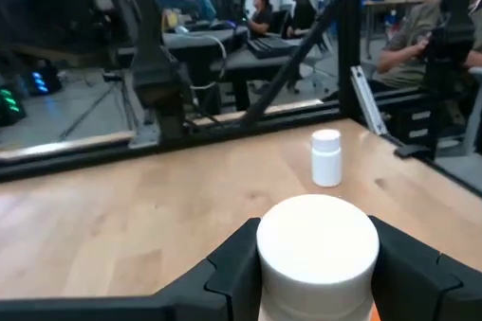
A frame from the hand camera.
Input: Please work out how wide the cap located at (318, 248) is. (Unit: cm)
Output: 3.1
